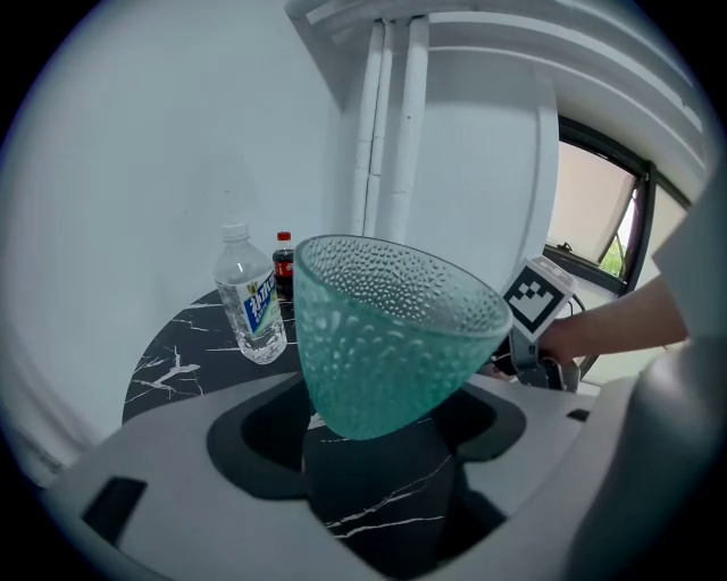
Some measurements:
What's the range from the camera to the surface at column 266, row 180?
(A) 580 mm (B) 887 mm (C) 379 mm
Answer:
A
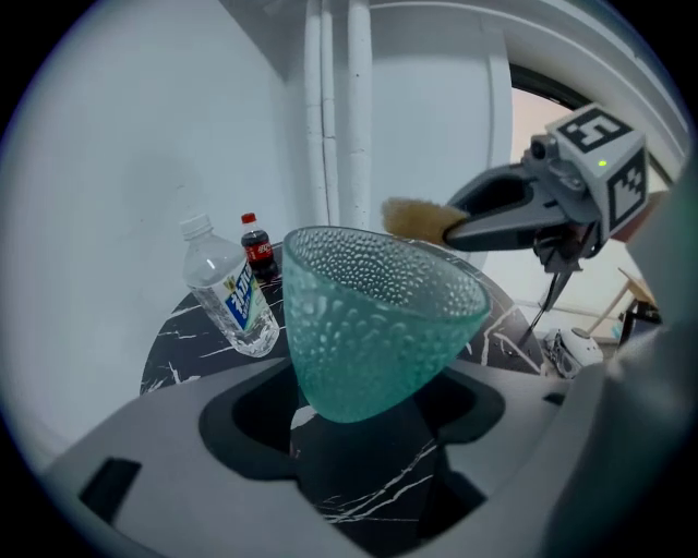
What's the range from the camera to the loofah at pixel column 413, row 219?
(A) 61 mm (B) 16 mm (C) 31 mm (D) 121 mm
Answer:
D
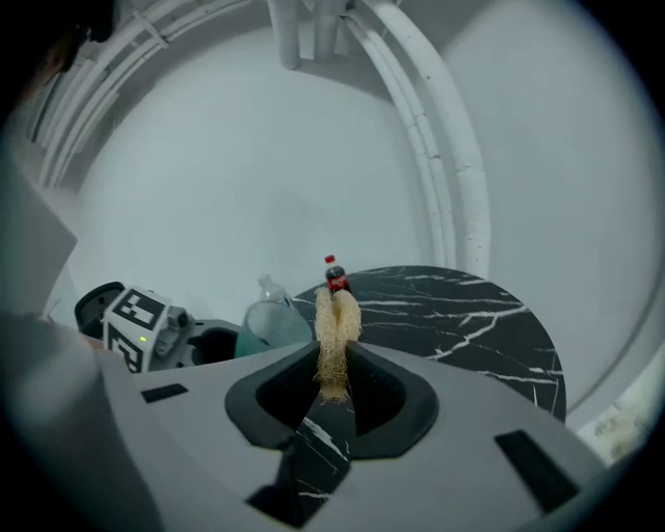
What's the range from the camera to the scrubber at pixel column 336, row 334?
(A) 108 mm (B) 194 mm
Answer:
A
